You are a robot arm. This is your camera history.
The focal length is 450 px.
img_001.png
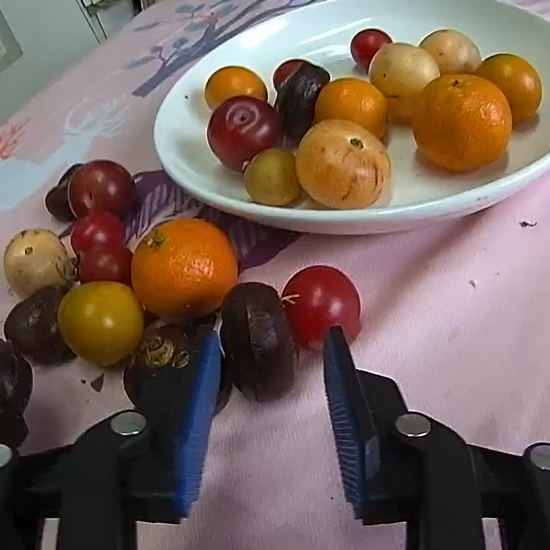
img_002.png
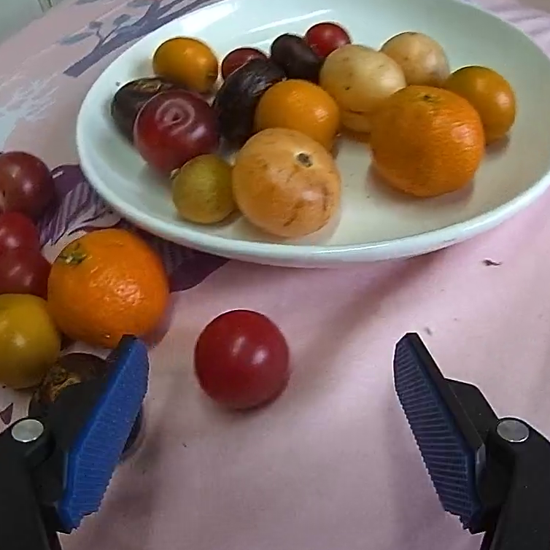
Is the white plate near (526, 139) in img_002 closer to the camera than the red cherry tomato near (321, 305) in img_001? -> no
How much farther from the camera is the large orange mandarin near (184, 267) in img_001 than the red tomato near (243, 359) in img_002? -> 4.5 centimetres
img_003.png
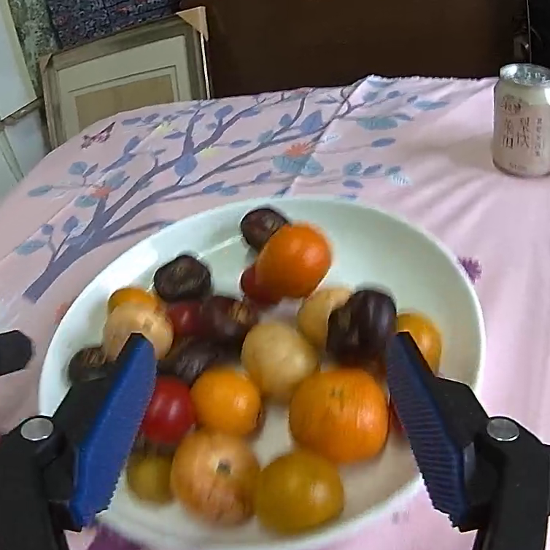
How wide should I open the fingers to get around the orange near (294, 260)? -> 3.8 centimetres
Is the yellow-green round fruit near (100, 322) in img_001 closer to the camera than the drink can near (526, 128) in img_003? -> yes
